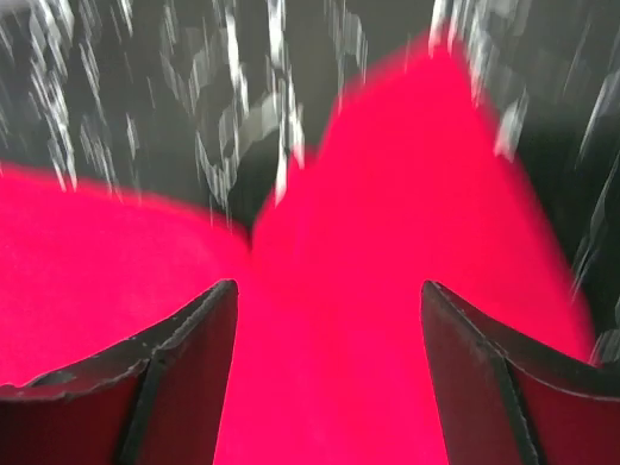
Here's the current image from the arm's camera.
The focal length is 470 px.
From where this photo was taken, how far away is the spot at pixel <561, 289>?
about 229 millimetres
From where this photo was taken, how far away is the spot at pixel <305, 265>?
about 286 millimetres
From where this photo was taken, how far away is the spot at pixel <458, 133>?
about 248 millimetres
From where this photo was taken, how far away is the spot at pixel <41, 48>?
about 385 millimetres
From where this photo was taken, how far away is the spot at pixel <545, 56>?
about 228 millimetres
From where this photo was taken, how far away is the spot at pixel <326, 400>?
about 281 millimetres
